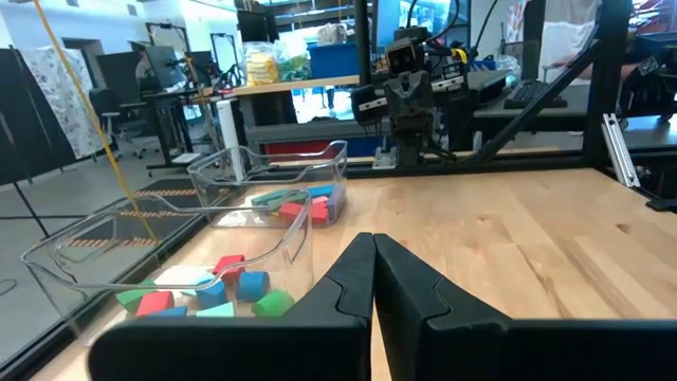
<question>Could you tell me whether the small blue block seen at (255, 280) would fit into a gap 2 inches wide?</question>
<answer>Yes.</answer>
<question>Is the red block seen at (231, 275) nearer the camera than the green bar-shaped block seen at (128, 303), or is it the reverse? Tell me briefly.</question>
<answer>The red block, I think.</answer>
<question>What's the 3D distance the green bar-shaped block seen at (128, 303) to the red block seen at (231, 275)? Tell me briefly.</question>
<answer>5.8 inches or so.</answer>
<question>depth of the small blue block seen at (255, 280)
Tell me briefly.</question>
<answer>11.8 inches from the camera.</answer>
